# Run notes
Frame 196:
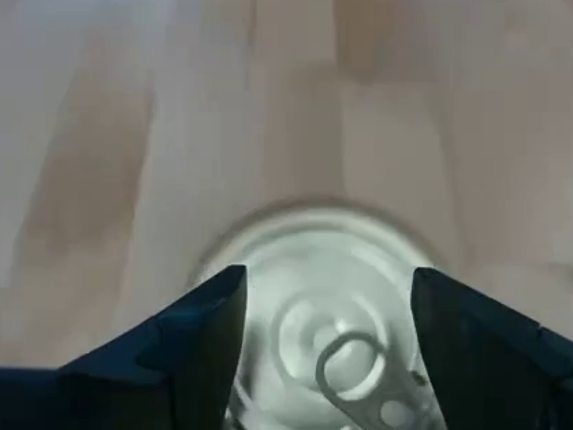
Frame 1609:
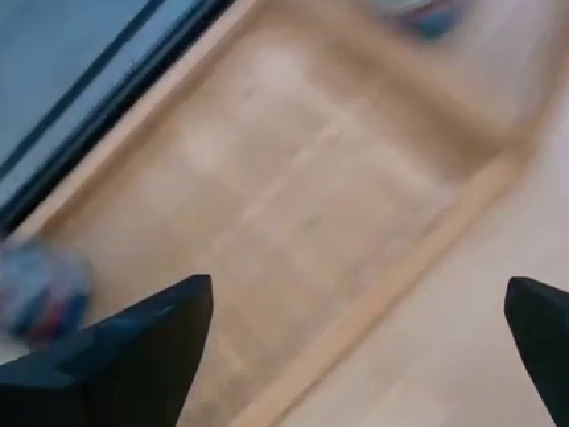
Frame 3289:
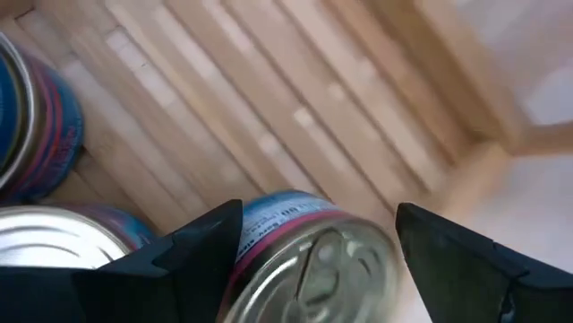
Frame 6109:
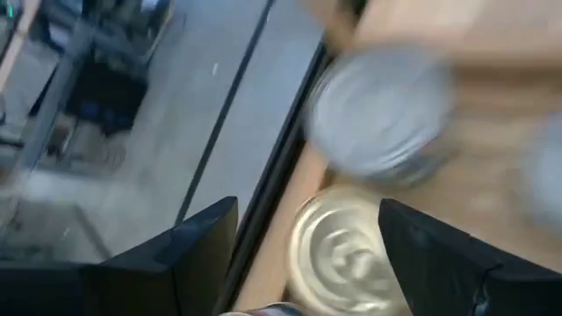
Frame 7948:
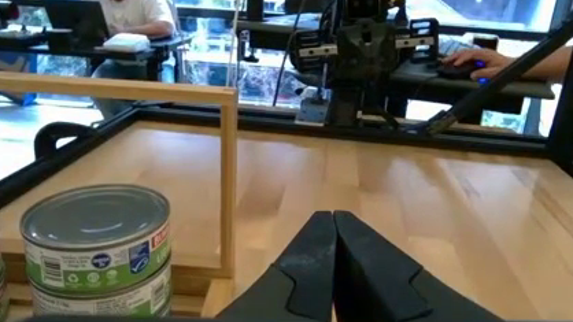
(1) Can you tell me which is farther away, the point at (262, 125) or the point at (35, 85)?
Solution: The point at (262, 125), I'd say.
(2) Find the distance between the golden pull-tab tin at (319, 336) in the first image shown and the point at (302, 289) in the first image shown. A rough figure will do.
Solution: Roughly 0.02 m in a straight line.
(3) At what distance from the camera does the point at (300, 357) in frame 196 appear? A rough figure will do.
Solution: About 0.16 m.
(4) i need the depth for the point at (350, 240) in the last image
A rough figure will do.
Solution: The camera is 0.09 m from the point at (350, 240) in the last image.
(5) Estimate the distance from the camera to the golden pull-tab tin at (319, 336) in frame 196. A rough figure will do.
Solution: Looks like 0.16 m.
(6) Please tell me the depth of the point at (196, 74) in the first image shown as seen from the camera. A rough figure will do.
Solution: Roughly 0.23 m.
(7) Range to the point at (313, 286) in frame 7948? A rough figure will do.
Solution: The camera is 0.07 m from the point at (313, 286) in frame 7948.
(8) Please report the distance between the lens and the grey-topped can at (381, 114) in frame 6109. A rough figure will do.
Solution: The grey-topped can at (381, 114) in frame 6109 sits about 0.16 m away.
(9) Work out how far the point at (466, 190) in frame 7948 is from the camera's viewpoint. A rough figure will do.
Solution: Depth: 0.54 m.
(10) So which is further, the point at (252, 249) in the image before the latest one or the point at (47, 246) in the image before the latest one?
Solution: Looks like the point at (47, 246) in the image before the latest one.
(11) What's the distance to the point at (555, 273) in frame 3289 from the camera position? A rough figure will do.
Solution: The camera is 0.06 m from the point at (555, 273) in frame 3289.
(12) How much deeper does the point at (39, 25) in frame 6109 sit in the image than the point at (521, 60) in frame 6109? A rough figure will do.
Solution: The gap is 1.85 m.
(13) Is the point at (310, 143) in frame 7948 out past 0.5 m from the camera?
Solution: Yes.
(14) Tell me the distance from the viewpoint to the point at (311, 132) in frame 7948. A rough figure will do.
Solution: The camera is 0.69 m from the point at (311, 132) in frame 7948.
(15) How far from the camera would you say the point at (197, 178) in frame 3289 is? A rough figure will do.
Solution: Roughly 0.15 m.
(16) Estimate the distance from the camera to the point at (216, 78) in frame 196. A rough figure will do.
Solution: Somewhere near 0.23 m.
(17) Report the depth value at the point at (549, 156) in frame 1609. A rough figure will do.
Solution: Somewhere near 0.25 m.
